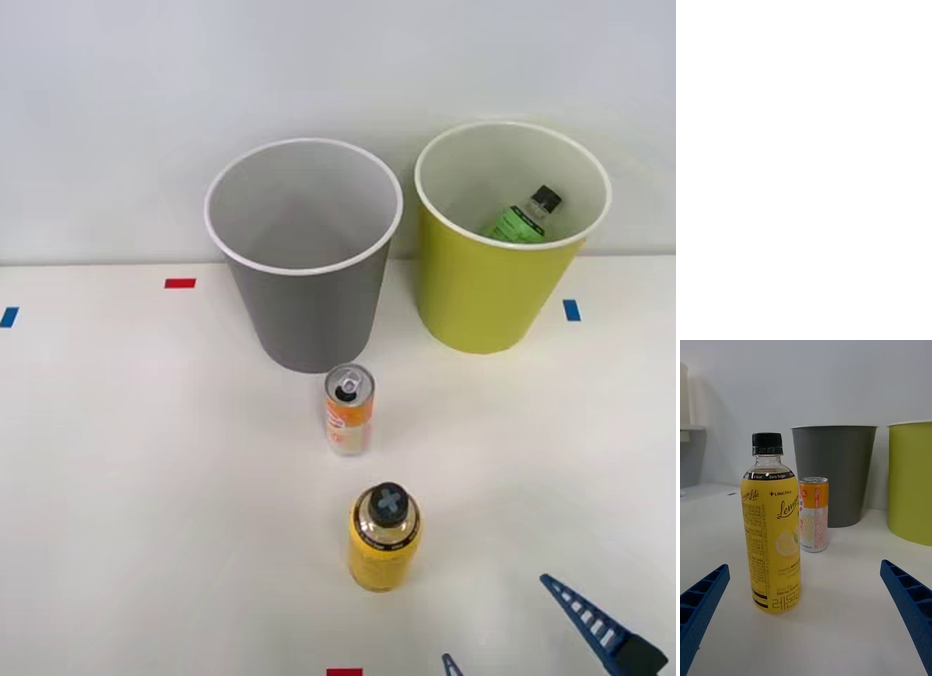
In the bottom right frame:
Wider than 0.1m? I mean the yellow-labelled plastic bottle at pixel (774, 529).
No.
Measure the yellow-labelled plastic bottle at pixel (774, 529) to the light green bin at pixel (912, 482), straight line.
Somewhere around 30.2cm.
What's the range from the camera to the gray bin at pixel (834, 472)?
Roughly 44.3cm from the viewpoint.
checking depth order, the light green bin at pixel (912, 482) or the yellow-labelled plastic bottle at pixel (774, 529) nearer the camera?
Going with the yellow-labelled plastic bottle.
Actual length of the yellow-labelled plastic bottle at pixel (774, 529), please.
Around 20.6cm long.
